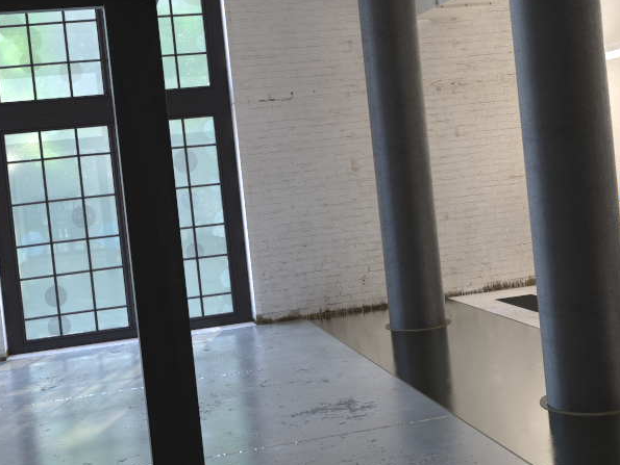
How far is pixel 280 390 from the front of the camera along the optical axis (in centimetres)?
674

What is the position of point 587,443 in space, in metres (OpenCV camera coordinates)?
(1.46, 1.11, 4.95)

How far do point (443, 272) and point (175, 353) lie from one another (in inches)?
289

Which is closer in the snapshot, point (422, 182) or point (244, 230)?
point (422, 182)

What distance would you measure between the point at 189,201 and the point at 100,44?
1844 millimetres

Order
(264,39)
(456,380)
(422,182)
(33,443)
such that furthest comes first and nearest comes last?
(264,39)
(422,182)
(456,380)
(33,443)

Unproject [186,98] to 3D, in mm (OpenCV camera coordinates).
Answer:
(-1286, -1395, 9516)

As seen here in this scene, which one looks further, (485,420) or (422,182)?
(422,182)

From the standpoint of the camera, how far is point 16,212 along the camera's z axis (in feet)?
30.4

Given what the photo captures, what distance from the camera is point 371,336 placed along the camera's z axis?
8368 millimetres

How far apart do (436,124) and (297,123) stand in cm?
153

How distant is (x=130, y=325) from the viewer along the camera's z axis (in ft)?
31.3

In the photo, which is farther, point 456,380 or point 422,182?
point 422,182

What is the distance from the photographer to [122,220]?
373 inches

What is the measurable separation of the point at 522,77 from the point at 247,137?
438 cm

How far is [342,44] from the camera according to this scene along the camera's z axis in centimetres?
960

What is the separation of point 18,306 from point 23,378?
4.40 feet

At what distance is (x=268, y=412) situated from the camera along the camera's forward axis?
620 cm

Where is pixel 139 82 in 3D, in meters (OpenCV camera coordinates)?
(-0.53, -0.46, 2.82)

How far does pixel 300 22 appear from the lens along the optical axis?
9.49 m

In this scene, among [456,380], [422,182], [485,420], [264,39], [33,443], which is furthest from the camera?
[264,39]

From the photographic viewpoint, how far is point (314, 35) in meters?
9.52

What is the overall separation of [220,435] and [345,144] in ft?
14.9
